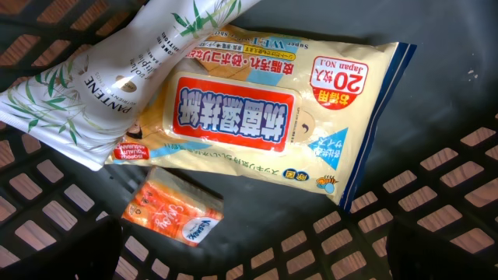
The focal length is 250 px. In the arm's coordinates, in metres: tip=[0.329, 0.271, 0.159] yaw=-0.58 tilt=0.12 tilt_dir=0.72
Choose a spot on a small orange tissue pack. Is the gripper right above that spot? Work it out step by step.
Small orange tissue pack: pixel (173, 211)
Going straight down, the gripper lands at: (244, 144)
Error right in the image ≈ -0.060 m
Error up in the image ≈ -0.065 m
Image right, in the arm's axes = (cos(yaw), sin(yaw)) = (cos(-0.58), sin(-0.58)) = (0.836, -0.548)
Image up, in the arm's axes = (-sin(yaw), cos(yaw)) = (0.548, 0.836)
Move = error right × image right + error up × image up = -0.060 × (0.836, -0.548) + (-0.065) × (0.548, 0.836) = (-0.086, -0.021) m
Target = tip + move = (0.329, 0.271) + (-0.086, -0.021) = (0.243, 0.250) m
Distance to move = √((-0.086)² + (-0.021)²) = 0.089 m
Lined up (within 0.02 m)? 0.089 ≥ 0.02, so no
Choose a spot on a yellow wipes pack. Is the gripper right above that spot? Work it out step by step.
Yellow wipes pack: pixel (272, 117)
Going straight down, the gripper lands at: (244, 144)
Error right in the image ≈ 0.020 m
Error up in the image ≈ 0.021 m
Image right, in the arm's axes = (cos(yaw), sin(yaw)) = (cos(-0.58), sin(-0.58)) = (0.836, -0.548)
Image up, in the arm's axes = (-sin(yaw), cos(yaw)) = (0.548, 0.836)
Move = error right × image right + error up × image up = 0.020 × (0.836, -0.548) + 0.021 × (0.548, 0.836) = (0.028, 0.007) m
Target = tip + move = (0.329, 0.271) + (0.028, 0.007) = (0.357, 0.278) m
Distance to move = √(0.028² + 0.007²) = 0.029 m
Lined up (within 0.02 m)? 0.029 ≥ 0.02, so no
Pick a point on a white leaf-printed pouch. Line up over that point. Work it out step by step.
White leaf-printed pouch: pixel (117, 71)
Going straight down, the gripper lands at: (244, 144)
Error right in the image ≈ -0.070 m
Error up in the image ≈ 0.054 m
Image right, in the arm's axes = (cos(yaw), sin(yaw)) = (cos(-0.58), sin(-0.58)) = (0.836, -0.548)
Image up, in the arm's axes = (-sin(yaw), cos(yaw)) = (0.548, 0.836)
Move = error right × image right + error up × image up = -0.070 × (0.836, -0.548) + 0.054 × (0.548, 0.836) = (-0.029, 0.084) m
Target = tip + move = (0.329, 0.271) + (-0.029, 0.084) = (0.300, 0.355) m
Distance to move = √((-0.029)² + 0.084²) = 0.089 m
Lined up to begin with (within 0.02 m)? 0.089 ≥ 0.02, so no
